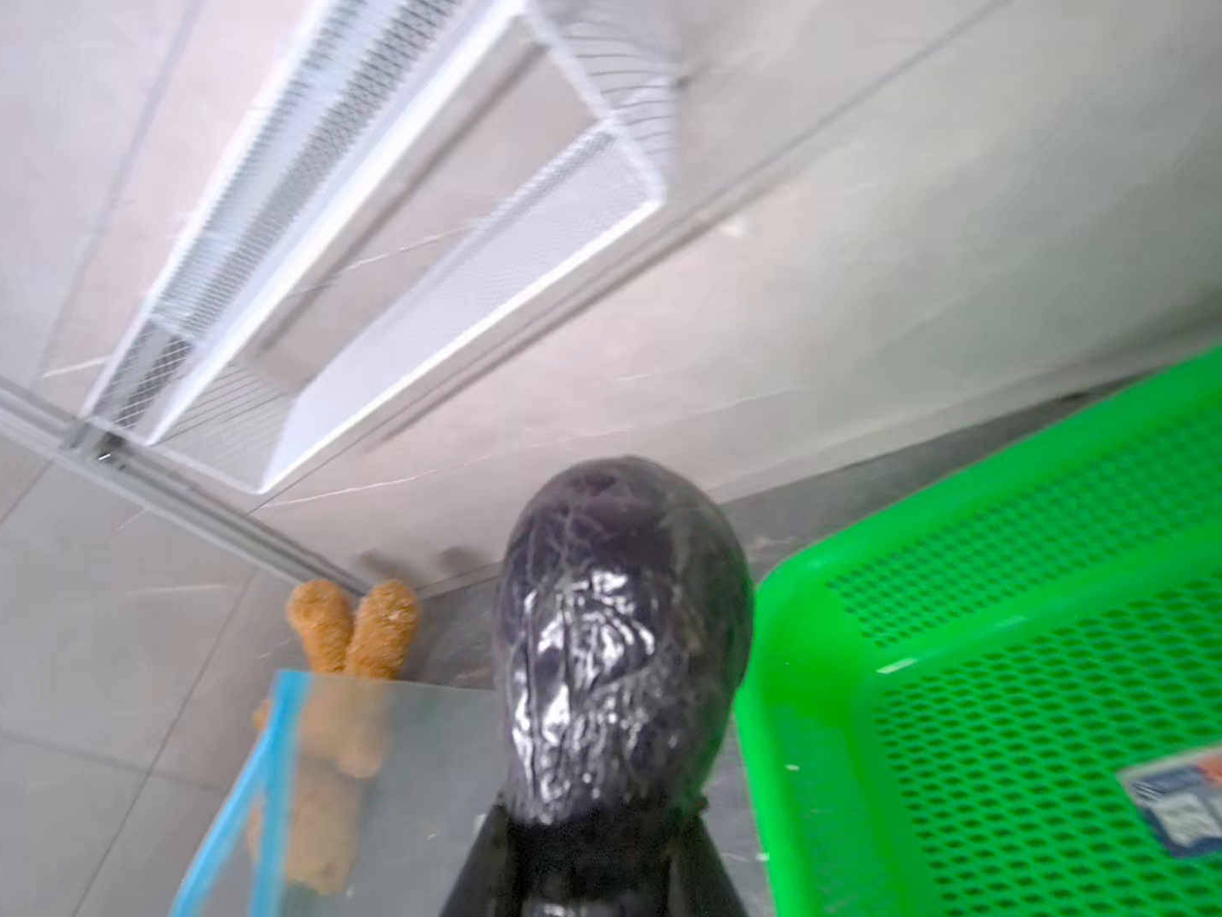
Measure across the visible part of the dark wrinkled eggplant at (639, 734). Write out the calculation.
True size ≈ 2.7 cm
Opposite edges: (509, 734), (723, 734)
Size in the image = 723 - 509 = 214 px
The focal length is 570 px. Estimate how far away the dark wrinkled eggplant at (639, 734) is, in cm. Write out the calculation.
Depth = focal length * true size / size in the image = 570 * 2.7 / 214 = 7.2 cm
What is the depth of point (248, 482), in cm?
48.7
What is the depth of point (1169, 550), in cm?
29.0
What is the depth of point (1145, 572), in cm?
29.6
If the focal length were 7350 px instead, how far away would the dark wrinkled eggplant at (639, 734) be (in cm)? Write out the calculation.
Depth = focal length * true size / size in the image = 7350 * 2.7 / 214 = 92.7 cm
